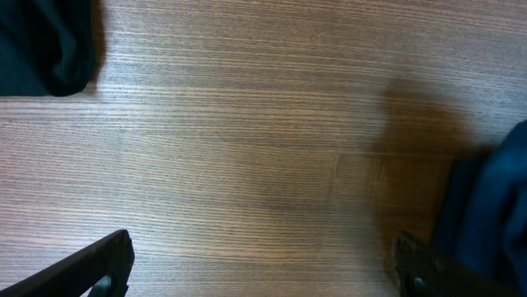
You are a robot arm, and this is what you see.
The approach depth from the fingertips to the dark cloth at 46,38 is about 96mm.
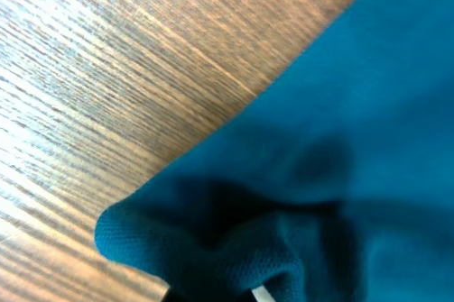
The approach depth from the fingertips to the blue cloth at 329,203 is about 20mm.
